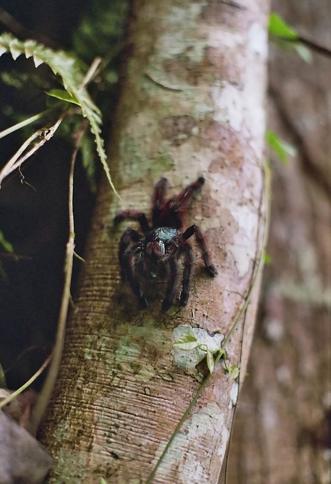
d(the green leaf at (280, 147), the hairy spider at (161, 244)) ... 233 millimetres
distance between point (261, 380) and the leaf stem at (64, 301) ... 418 millimetres
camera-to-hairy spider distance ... 479 millimetres
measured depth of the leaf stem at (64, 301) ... 452 millimetres
